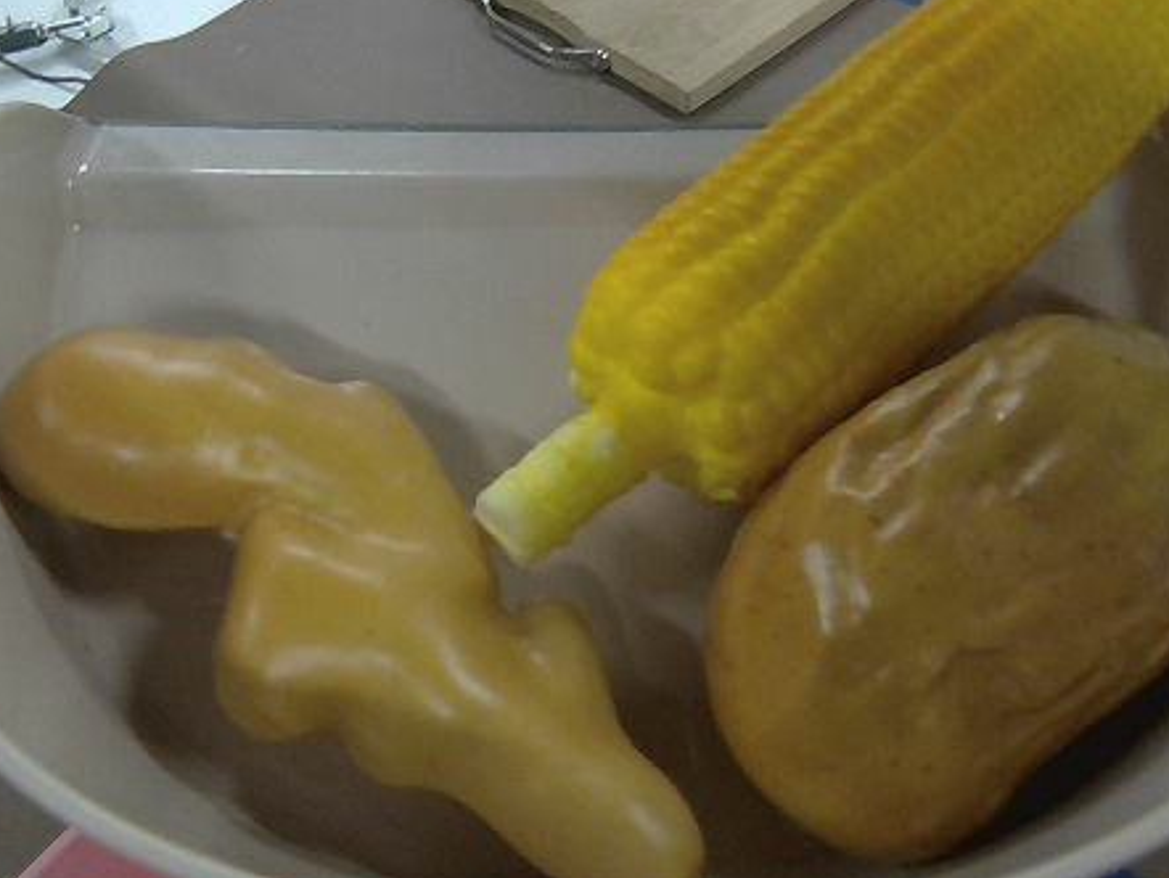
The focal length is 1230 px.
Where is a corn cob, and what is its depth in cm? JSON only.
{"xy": [776, 297], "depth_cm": 21.4}
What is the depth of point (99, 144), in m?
0.266
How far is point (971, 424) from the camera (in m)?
0.192
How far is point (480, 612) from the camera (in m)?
0.198
